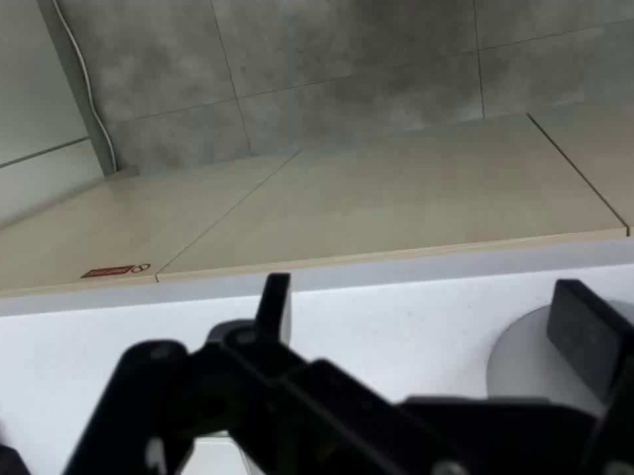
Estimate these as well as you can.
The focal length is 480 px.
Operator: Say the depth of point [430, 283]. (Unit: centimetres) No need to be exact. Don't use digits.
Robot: Thirty-eight centimetres
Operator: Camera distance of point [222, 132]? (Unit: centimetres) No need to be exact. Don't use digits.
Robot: One hundred thirty-two centimetres
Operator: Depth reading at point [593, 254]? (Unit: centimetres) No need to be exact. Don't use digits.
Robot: Thirty-five centimetres
